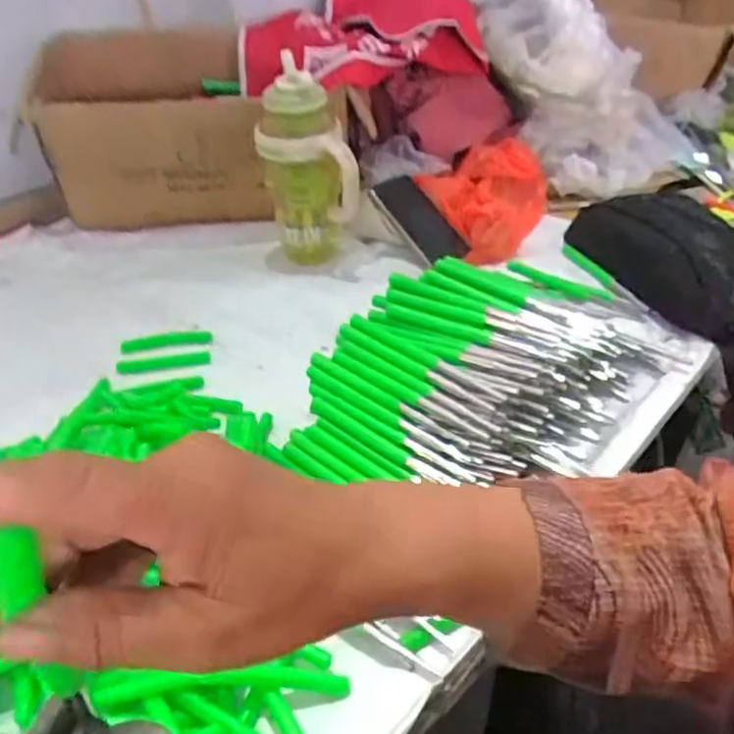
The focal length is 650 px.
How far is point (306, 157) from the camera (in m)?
0.776
